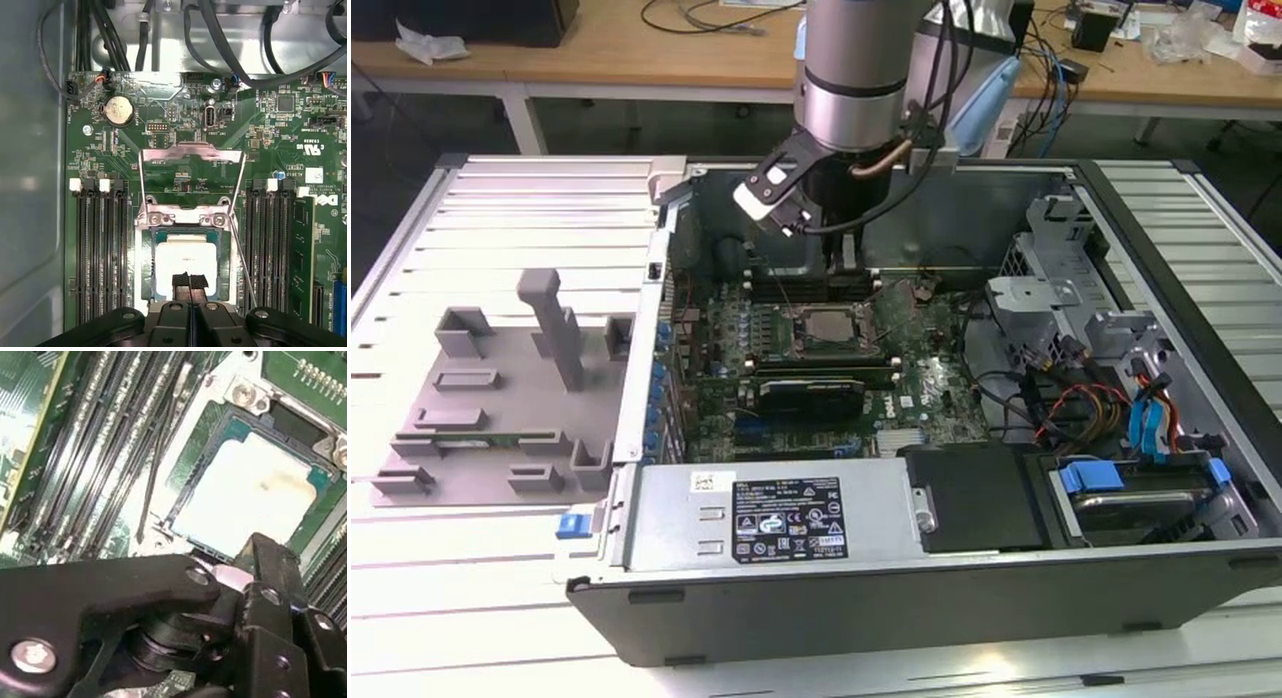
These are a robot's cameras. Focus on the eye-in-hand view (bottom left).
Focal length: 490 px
The breadth of the cpu at (254, 488) is about 4.4 cm.
From the viewpoint of this photo, the cpu at (254, 488) is 19.4 cm away.
